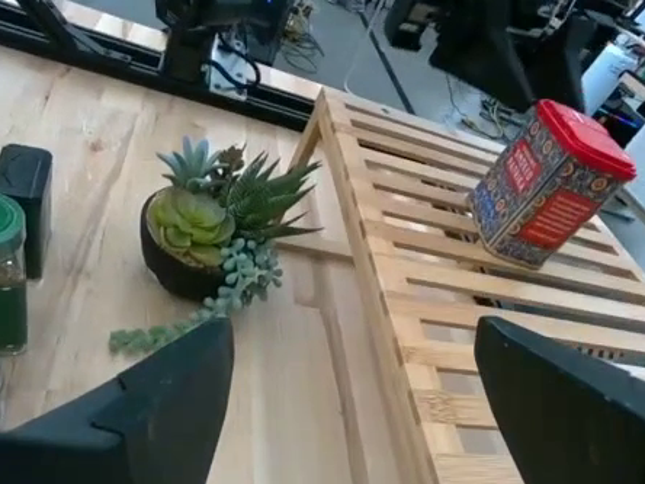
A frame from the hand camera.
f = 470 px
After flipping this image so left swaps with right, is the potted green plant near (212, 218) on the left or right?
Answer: Right
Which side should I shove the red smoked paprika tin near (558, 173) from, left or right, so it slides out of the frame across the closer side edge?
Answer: Left
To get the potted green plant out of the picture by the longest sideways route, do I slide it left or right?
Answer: Right
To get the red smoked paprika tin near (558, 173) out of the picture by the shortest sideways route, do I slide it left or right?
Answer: Right
